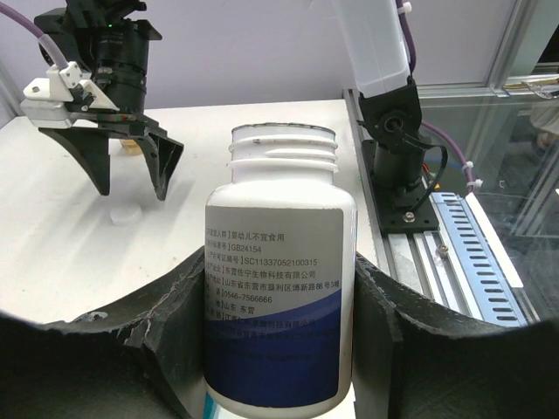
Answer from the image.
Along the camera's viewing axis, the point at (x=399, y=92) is 36 centimetres out.
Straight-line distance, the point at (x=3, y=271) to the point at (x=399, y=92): 50 centimetres.
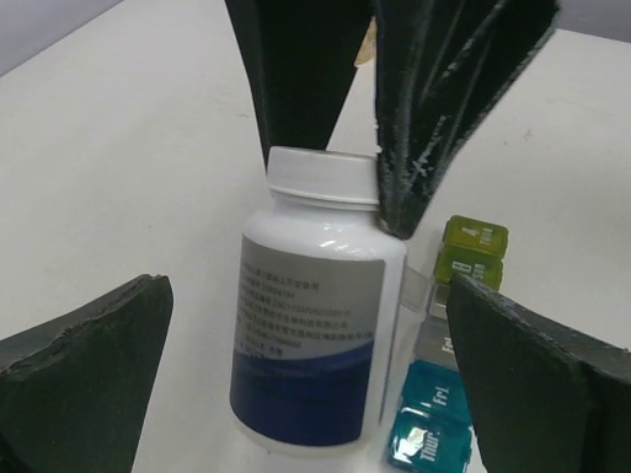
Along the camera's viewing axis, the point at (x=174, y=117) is 46 centimetres out.
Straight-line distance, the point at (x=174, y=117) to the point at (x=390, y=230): 38 centimetres.
